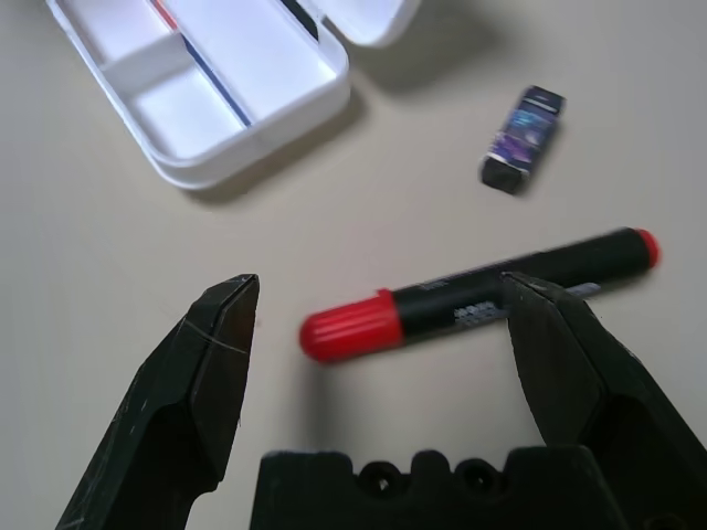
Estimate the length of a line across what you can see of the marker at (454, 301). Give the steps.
Physical size ≈ 12.5 cm
Edge pixels: (301, 340), (659, 250)
Apparent size = √((659 − 301)² + (340 − 250)²) = 369 px
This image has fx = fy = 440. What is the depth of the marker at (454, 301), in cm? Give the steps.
Distance = focal length × physical size ÷ apparent size = 440 × 12.5 ÷ 369 = 14.9 cm
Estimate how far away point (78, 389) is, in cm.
15.2
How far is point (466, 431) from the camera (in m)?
0.139
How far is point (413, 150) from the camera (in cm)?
17.8
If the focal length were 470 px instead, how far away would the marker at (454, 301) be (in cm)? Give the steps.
Distance = focal length × physical size ÷ apparent size = 470 × 12.5 ÷ 369 = 15.9 cm
